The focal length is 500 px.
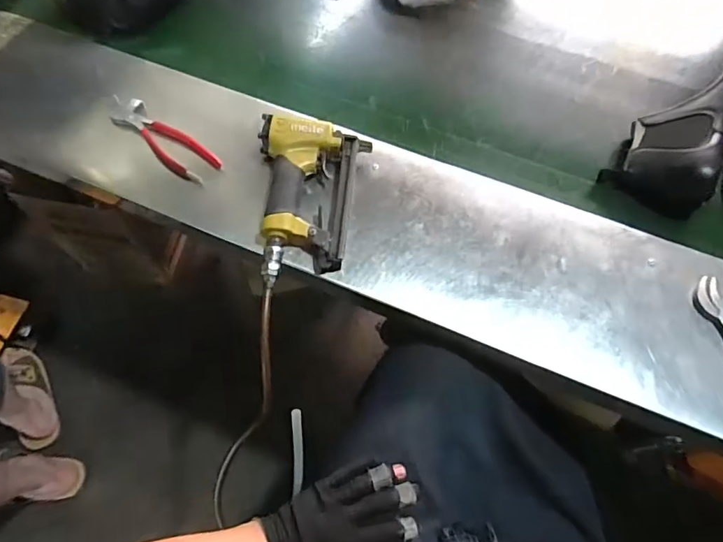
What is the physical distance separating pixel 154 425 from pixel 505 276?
1.02m

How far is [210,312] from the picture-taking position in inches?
51.53

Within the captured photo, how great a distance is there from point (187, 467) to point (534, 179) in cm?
103.9

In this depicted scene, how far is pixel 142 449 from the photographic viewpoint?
1.23 meters

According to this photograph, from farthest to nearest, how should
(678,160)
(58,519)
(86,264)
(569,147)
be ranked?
(86,264) → (58,519) → (569,147) → (678,160)

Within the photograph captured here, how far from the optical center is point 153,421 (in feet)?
4.12

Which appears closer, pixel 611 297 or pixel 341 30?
pixel 611 297

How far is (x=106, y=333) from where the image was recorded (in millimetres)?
1290

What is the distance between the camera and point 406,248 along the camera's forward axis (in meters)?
0.61

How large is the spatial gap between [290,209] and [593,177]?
424 millimetres

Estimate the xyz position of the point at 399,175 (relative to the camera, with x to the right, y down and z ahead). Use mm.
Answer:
(52, -128, 657)

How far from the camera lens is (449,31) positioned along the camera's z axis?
2.877 ft

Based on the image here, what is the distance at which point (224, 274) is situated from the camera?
4.281ft

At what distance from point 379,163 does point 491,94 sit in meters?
0.27

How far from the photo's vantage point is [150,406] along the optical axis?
1.27 metres

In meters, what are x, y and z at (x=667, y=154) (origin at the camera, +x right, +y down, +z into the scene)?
(0.414, -0.160, 0.665)

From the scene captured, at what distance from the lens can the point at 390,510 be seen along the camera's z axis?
0.52m

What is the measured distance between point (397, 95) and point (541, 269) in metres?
0.37

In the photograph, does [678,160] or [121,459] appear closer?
[678,160]

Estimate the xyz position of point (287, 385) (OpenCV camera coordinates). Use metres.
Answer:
(-0.190, 0.291, 1.296)

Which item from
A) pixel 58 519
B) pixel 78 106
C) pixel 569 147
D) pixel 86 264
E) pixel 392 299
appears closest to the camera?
pixel 392 299

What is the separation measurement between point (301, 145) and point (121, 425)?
38.03 inches

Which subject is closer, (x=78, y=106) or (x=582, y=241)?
(x=582, y=241)
